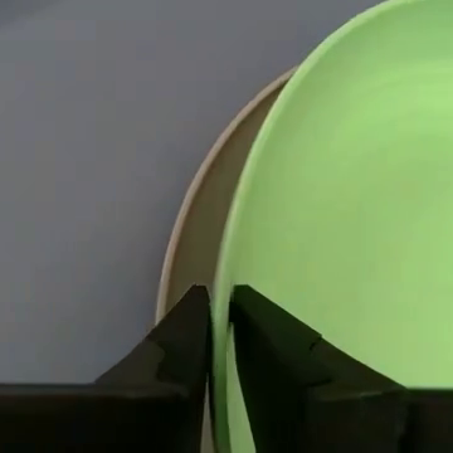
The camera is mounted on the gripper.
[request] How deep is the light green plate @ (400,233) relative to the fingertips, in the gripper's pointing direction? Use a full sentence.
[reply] To be level with the light green plate @ (400,233), the gripper must still advance 0.032 meters.
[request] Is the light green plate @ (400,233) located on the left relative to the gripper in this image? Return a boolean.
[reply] false
